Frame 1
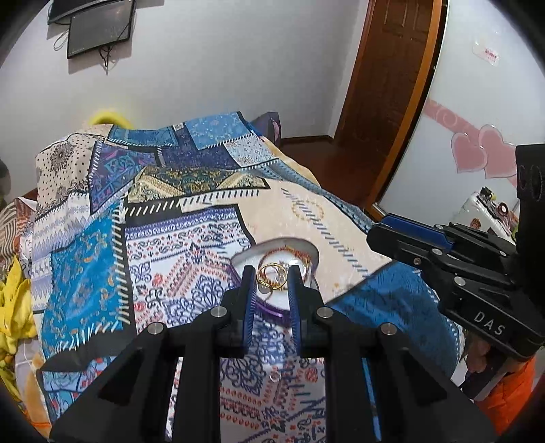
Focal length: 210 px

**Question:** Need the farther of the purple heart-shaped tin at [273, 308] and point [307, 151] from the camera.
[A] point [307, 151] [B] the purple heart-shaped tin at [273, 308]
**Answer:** [A]

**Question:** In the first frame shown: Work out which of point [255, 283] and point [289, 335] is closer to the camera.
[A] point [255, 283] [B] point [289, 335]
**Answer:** [A]

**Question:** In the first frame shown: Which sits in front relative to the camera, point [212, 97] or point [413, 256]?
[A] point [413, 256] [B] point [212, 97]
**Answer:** [A]

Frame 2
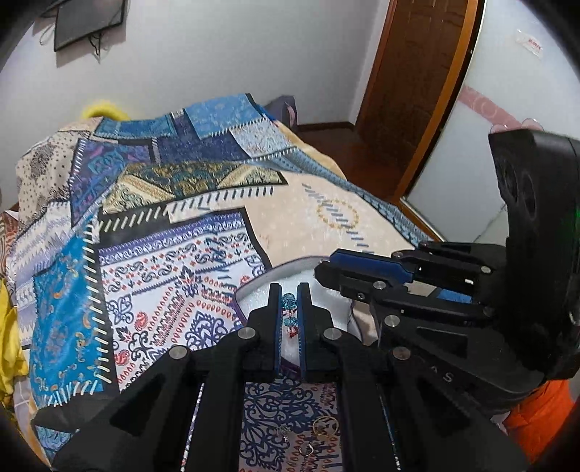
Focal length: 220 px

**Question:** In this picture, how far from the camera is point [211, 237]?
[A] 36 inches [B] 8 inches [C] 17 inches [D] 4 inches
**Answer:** [B]

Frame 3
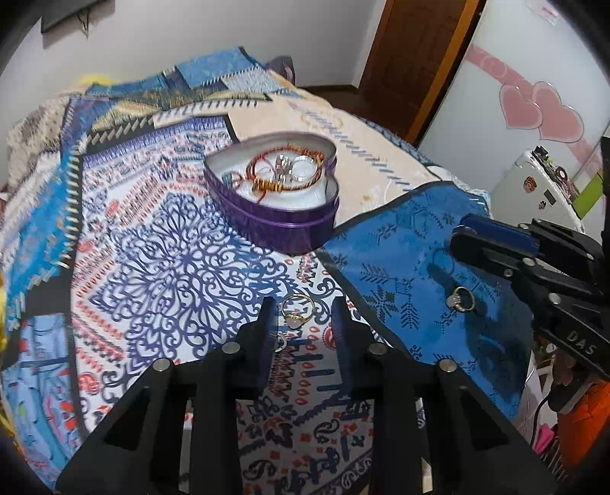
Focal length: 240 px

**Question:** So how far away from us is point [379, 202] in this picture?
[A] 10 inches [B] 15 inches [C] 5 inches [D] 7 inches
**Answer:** [D]

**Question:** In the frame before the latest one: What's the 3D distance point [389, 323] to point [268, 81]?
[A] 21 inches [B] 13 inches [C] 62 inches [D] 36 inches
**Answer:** [C]

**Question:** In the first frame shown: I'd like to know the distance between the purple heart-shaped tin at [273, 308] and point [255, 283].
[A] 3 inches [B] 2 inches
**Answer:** [A]

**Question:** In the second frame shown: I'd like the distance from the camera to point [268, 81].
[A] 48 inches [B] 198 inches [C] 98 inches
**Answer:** [A]

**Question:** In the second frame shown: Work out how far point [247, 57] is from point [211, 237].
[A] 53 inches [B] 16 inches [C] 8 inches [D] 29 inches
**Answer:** [A]

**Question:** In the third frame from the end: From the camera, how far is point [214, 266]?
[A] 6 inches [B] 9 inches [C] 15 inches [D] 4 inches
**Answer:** [B]

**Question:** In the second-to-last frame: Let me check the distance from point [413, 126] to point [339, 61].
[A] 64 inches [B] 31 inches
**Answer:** [B]

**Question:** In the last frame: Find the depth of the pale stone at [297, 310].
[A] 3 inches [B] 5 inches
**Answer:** [B]

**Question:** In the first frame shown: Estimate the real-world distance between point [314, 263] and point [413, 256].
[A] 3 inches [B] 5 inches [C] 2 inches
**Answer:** [B]

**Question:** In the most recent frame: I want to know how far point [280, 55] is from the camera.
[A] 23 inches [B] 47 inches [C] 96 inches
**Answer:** [B]

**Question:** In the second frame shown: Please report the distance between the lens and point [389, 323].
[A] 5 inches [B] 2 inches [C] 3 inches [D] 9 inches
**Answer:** [C]

